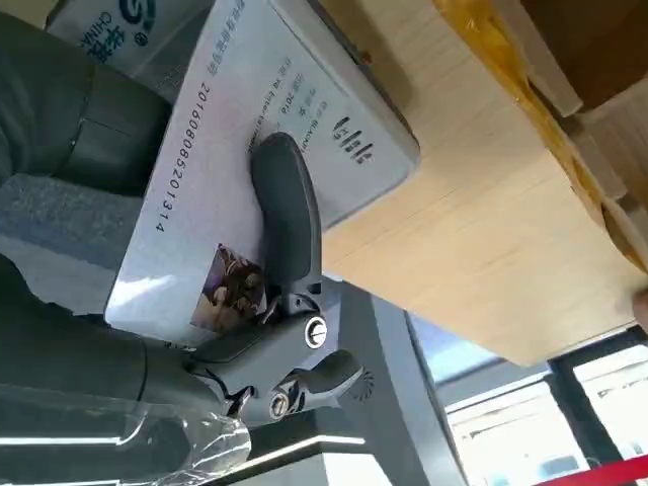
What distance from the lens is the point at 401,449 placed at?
1.124 m

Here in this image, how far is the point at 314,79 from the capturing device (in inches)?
4.72

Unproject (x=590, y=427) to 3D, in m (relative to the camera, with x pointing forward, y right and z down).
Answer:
(3.114, 1.806, 1.261)

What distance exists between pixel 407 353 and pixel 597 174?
1381mm

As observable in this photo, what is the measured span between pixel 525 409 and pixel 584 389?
0.432 metres

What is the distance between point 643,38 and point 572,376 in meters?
3.760

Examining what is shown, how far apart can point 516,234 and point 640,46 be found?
20.4cm

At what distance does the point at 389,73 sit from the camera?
164 mm

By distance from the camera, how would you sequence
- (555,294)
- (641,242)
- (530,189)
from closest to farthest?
(641,242) < (530,189) < (555,294)

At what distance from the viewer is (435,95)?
0.582ft

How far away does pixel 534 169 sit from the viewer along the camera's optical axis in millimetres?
231

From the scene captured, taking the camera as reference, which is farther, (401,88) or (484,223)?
(484,223)

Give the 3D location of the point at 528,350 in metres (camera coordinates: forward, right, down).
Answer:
(0.485, 0.216, 0.115)

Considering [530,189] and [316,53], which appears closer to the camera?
[316,53]

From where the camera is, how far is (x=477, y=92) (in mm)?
181

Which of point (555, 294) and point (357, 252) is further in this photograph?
point (555, 294)

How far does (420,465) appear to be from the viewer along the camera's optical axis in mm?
1077

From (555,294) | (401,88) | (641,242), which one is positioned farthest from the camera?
(555,294)

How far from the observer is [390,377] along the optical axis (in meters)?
1.215

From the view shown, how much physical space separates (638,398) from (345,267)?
11.828ft

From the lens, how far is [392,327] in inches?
55.51

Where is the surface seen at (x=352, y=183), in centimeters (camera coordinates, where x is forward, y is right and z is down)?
(15.4, 1.0, -2.1)

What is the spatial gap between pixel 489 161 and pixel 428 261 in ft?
0.275
